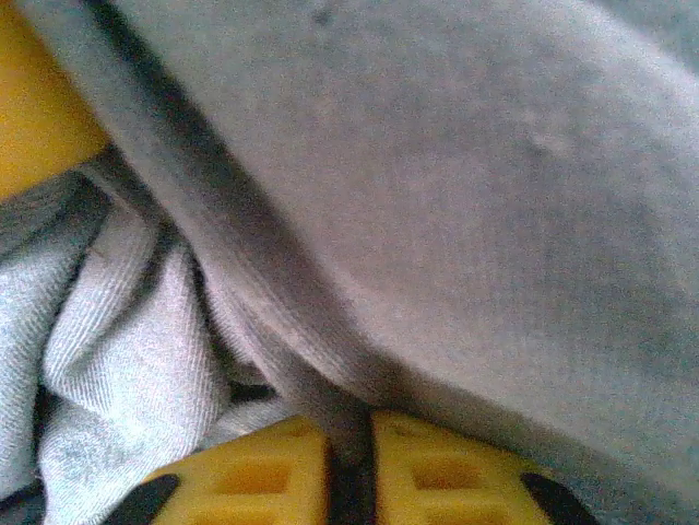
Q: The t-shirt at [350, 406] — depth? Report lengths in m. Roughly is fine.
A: 0.08 m
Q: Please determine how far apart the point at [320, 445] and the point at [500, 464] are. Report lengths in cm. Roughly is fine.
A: 3 cm
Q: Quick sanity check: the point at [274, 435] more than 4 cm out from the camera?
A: yes
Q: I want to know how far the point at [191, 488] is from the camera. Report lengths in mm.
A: 61 mm
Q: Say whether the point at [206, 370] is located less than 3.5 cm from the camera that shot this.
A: no
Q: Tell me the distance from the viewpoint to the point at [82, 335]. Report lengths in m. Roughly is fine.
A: 0.09 m
